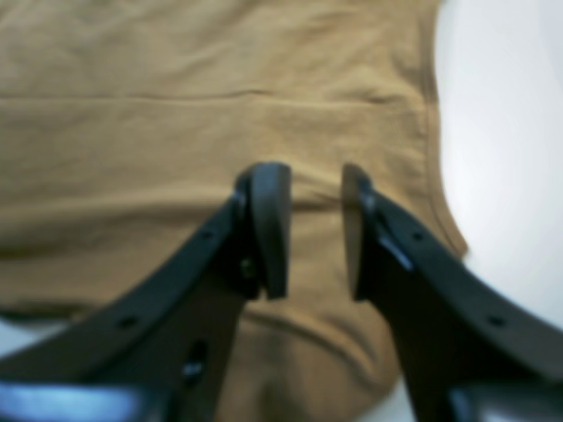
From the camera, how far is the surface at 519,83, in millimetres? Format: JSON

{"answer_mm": 210}

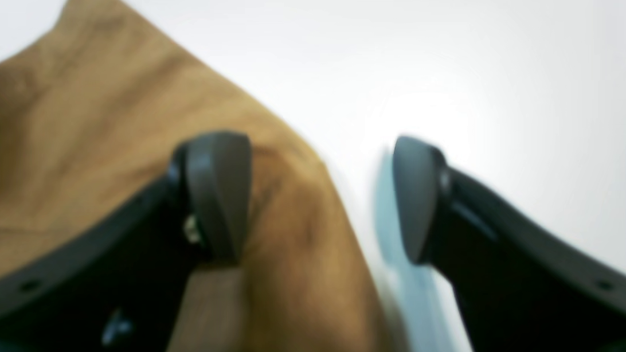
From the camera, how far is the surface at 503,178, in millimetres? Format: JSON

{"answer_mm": 111}

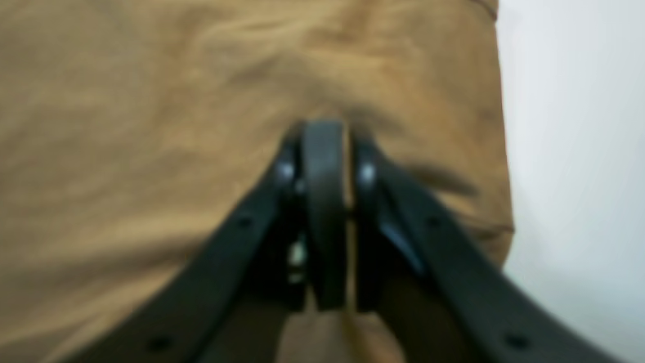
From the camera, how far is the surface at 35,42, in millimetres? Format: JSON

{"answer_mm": 200}

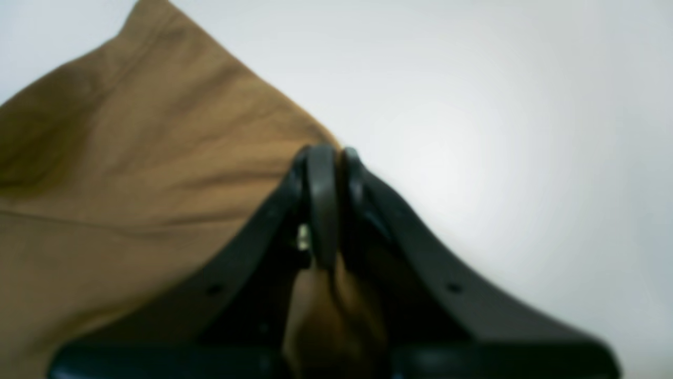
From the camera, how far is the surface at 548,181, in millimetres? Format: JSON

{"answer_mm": 104}

